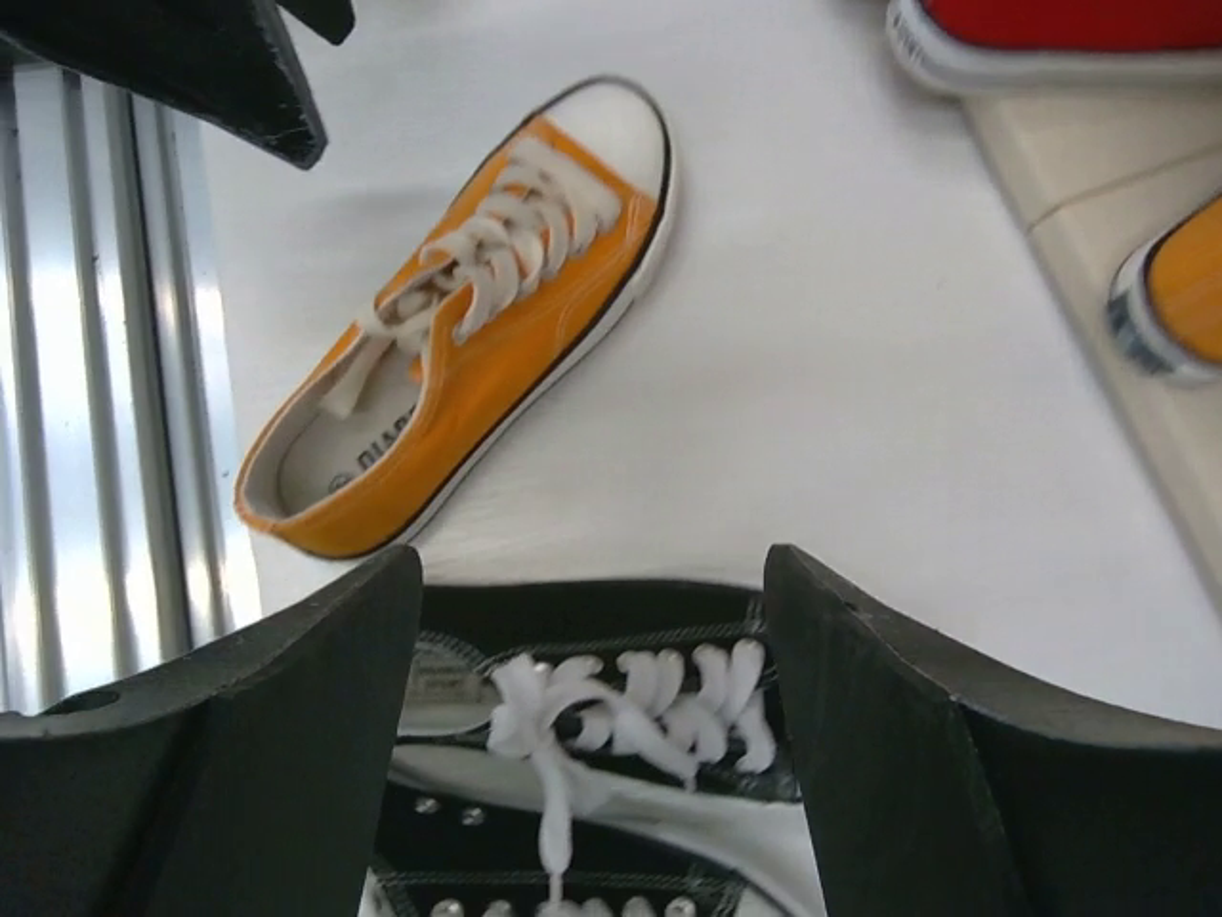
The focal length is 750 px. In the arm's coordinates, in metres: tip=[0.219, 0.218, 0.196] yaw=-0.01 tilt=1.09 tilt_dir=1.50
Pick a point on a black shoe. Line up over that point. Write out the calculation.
Black shoe: pixel (611, 707)
Going straight down, the gripper lands at: (557, 594)
Error right in the picture: about 0.015 m
Error up in the picture: about -0.038 m
Picture right, in the arm's axes = (cos(yaw), sin(yaw)) = (cos(-0.01), sin(-0.01)) = (1.000, -0.010)
Picture up, in the arm's axes = (-sin(yaw), cos(yaw)) = (0.010, 1.000)
Move = error right * picture right + error up * picture up = 0.015 * (1.000, -0.010) + (-0.038) * (0.010, 1.000) = (0.015, -0.038) m
Goal = tip + move = (0.219, 0.218) + (0.015, -0.038) = (0.234, 0.180) m
Length of the move = sqrt(0.015^2 + (-0.038)^2) = 0.041 m
Lined up already (within 0.02 m)? 0.041 >= 0.02, so no
